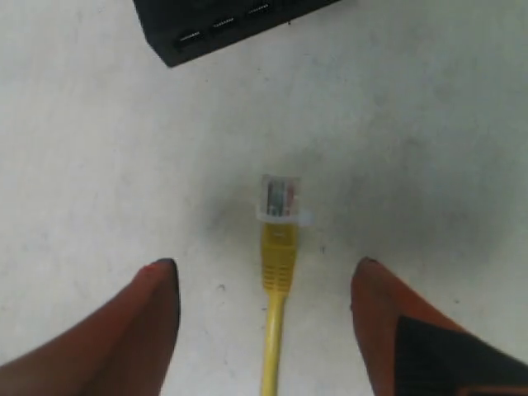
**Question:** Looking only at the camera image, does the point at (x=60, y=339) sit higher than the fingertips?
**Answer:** no

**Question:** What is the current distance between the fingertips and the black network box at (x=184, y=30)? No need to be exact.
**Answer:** 9 centimeters

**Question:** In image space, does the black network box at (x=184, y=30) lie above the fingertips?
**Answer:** yes

